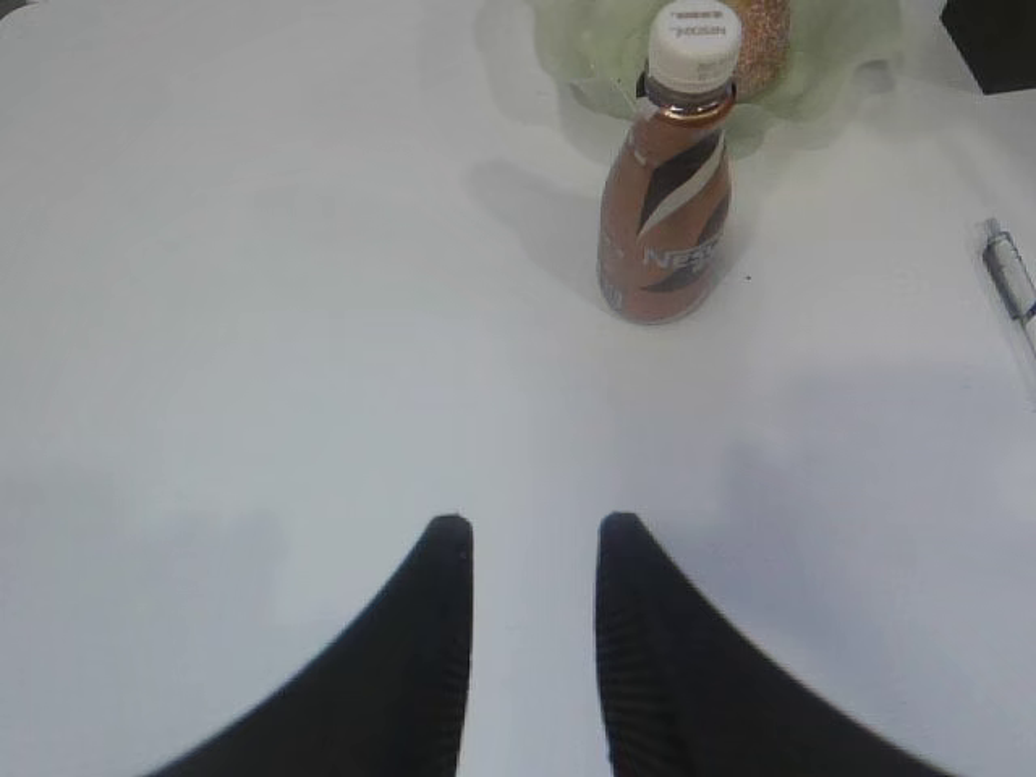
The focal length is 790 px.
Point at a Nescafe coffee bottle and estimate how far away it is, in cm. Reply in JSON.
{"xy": [667, 190], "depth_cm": 33.0}
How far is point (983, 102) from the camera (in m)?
0.479
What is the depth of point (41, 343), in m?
0.430
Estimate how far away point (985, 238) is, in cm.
43.2
